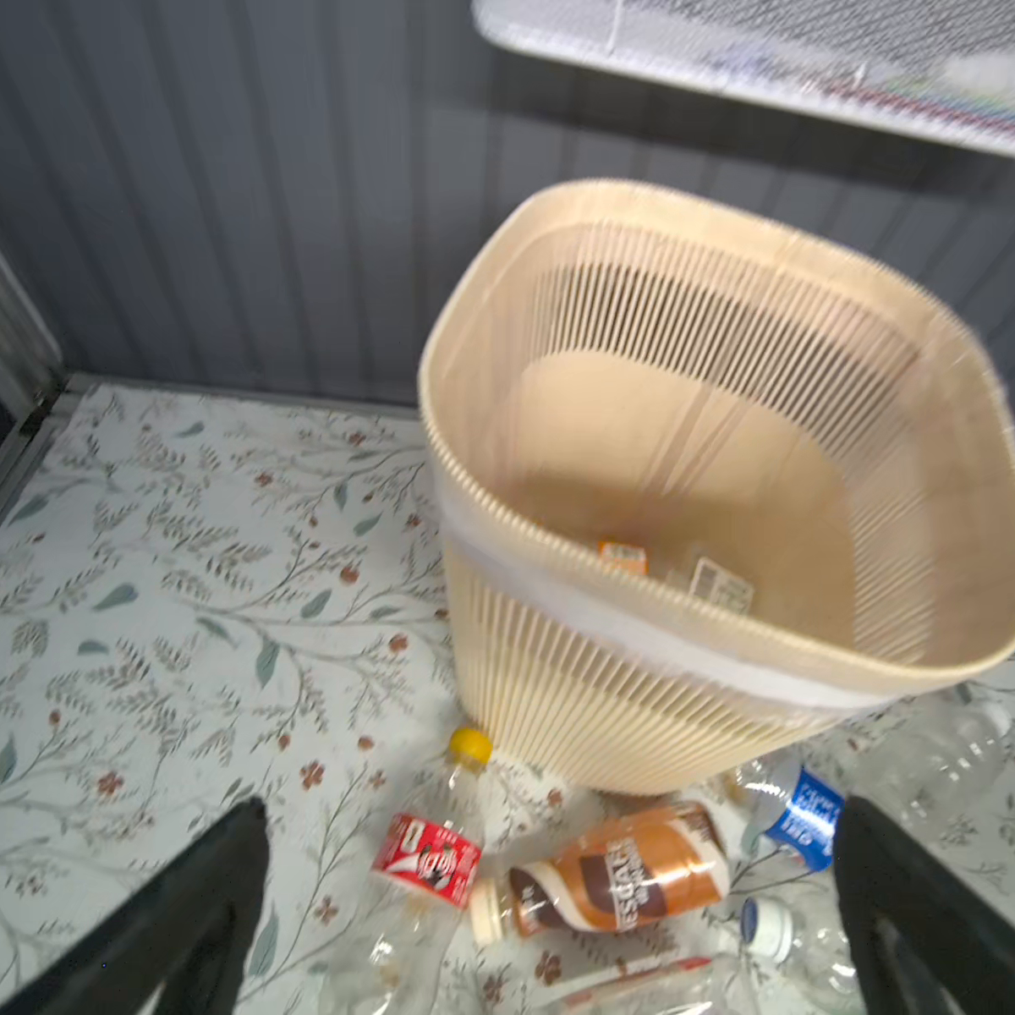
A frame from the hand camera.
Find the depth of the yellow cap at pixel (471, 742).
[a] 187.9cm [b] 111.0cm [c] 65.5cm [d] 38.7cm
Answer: d
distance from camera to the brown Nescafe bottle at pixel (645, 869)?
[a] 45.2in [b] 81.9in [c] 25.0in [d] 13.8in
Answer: d
